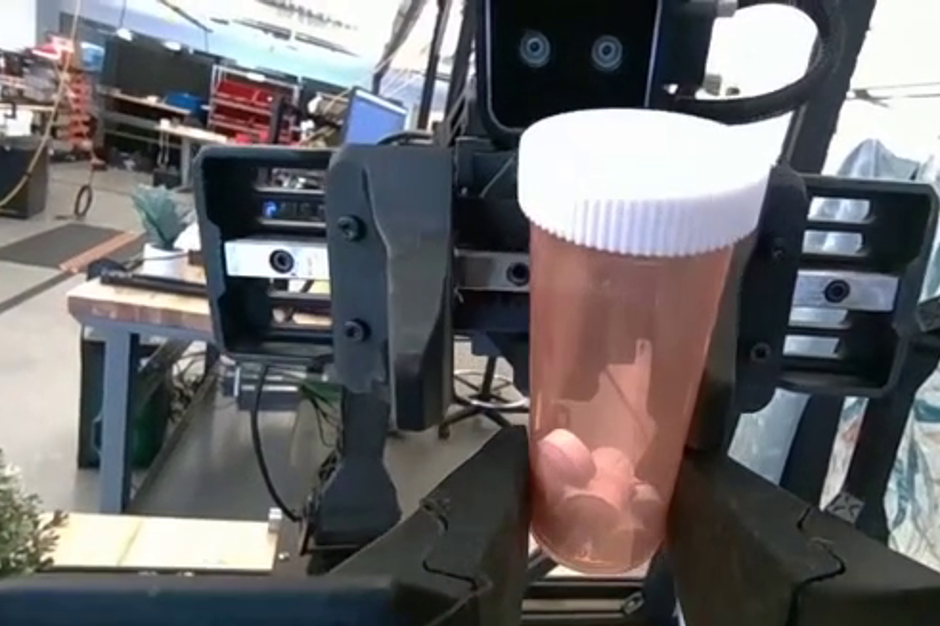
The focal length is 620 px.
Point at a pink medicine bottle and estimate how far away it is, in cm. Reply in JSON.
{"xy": [644, 184], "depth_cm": 6.7}
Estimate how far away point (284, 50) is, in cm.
458.9
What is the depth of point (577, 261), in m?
0.074
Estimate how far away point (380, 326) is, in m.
0.136
